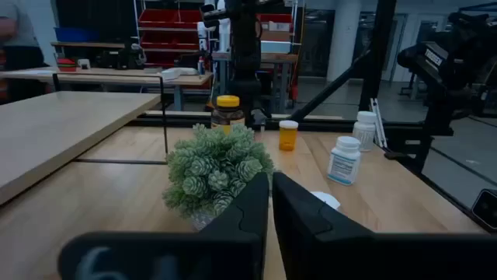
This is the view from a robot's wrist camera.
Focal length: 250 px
**Question:** the depth at the white-capped bottle at column 345, row 154, in m? Tell me briefly.
**Answer:** Looks like 0.460 metres.

**Question:** Project the fingertip-to-cap at column 227, row 100 vector onto the approach axis: how long is it, in m? Tell me briefly.
**Answer:** The cap at column 227, row 100: 0.417 metres.

**Question:** What's the horizontal offset of the white-capped bottle at column 345, row 154 from the tool tip in this view, in m? Answer in a sentence.
**Answer:** My estimate is 0.164 metres to the right.

**Question:** Which way to the cap at column 227, row 100 from the tool tip, left or right? Tell me briefly.
**Answer:** The cap at column 227, row 100? left.

